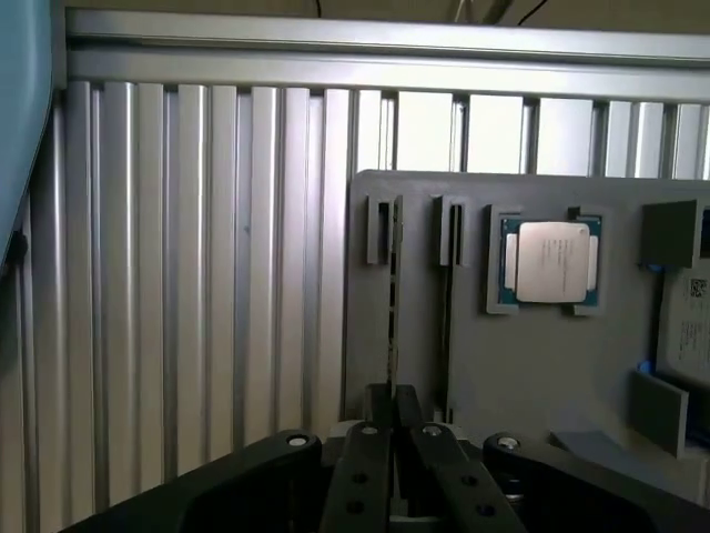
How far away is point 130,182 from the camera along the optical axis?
24.1 cm

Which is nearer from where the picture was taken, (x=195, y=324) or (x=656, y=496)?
(x=656, y=496)

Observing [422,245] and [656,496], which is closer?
[656,496]

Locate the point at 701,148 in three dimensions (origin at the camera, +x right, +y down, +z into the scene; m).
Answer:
(0.198, -0.070, 0.246)

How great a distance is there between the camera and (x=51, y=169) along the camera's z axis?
23.8cm

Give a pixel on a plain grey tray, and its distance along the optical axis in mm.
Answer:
(478, 366), 242 mm

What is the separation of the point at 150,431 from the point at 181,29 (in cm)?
22.4

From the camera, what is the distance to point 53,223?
9.49 inches

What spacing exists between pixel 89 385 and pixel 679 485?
0.344 metres

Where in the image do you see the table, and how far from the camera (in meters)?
[200,278], 0.245 meters

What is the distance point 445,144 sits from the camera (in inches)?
9.53

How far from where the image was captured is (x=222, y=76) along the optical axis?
0.779 ft

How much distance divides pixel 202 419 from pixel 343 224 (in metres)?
0.137

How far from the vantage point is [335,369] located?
24.8 centimetres

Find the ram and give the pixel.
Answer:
(392, 322)

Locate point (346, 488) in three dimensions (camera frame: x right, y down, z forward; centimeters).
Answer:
(-0.1, 4.1, 8.2)

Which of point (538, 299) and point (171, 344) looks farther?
point (171, 344)

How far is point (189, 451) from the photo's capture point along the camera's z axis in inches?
9.84

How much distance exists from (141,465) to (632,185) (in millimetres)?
319

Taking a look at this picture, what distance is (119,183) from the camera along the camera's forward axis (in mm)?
241
